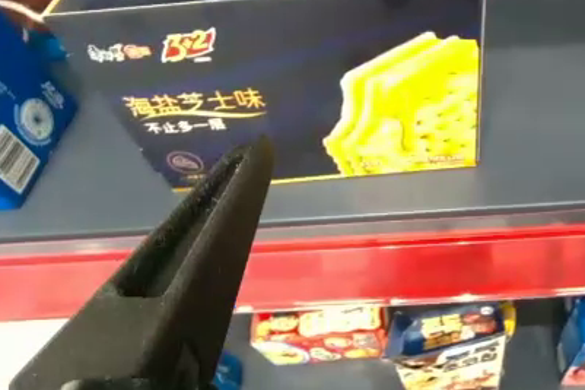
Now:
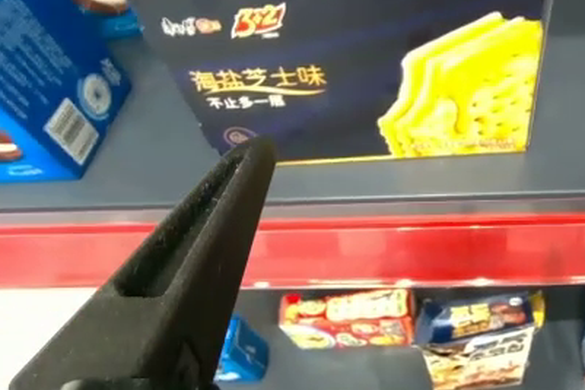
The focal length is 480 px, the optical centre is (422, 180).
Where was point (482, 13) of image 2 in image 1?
[415, 33]
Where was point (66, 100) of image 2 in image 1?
[1, 126]
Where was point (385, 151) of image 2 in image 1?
[334, 170]
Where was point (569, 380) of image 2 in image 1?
[545, 386]
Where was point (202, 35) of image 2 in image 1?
[131, 61]
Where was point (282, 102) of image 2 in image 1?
[223, 126]
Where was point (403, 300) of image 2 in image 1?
[376, 313]
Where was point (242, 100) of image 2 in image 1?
[181, 124]
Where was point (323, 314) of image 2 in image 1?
[295, 330]
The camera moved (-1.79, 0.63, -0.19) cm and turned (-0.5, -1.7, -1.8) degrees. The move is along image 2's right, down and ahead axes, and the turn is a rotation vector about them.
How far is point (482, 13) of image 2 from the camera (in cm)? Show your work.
Same point in image 1: (415, 33)
Lens distortion: small
With the camera's turn undone = (415, 33) rotated by (0.5, 1.7, 1.8) degrees = (434, 28)
Disparity in x = 434 - 482 = -48 px
Pixels from centre = 434 - 422 = 12 px
Depth = (focal length * move right - pixels from centre * move ahead) / disparity = (480 * (-1.79) - 12 * (-0.19)) / (-48) = (-859.2 - (-2.28)) / (-48) = -856.92 / (-48) = 17.9 cm
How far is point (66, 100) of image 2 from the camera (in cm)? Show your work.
Same point in image 1: (1, 126)
Lens distortion: small
With the camera's turn undone = (1, 126) rotated by (0.5, 1.7, 1.8) degrees = (27, 110)
Disparity in x = 27 - 66 = -39 px
Pixels from centre = 27 - 422 = -395 px
Depth = (focal length * move right - pixels from centre * move ahead) / disparity = (480 * (-1.79) - (-395) * (-0.19)) / (-39) = (-859.2 - 75.05) / (-39) = -934.25 / (-39) = 24.0 cm
